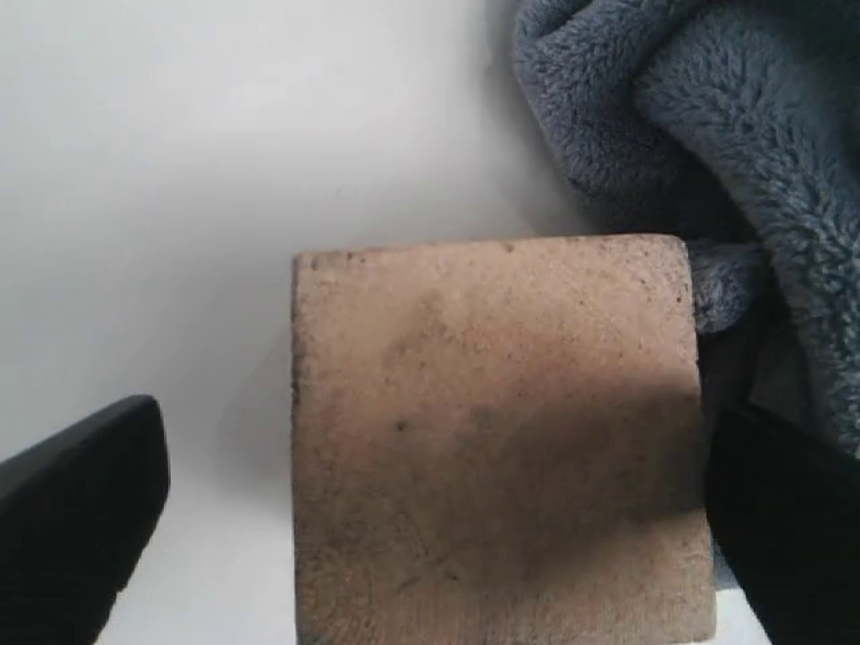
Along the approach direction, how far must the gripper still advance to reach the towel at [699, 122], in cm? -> 6.3 cm.
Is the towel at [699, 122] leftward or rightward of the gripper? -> Right.
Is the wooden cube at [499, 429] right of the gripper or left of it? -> Right.
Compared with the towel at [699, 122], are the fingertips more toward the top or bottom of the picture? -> Bottom.
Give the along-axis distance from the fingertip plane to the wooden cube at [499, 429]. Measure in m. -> 0.006 m.
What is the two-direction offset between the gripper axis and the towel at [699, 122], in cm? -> Right by 6.4 cm, then up by 5.6 cm.
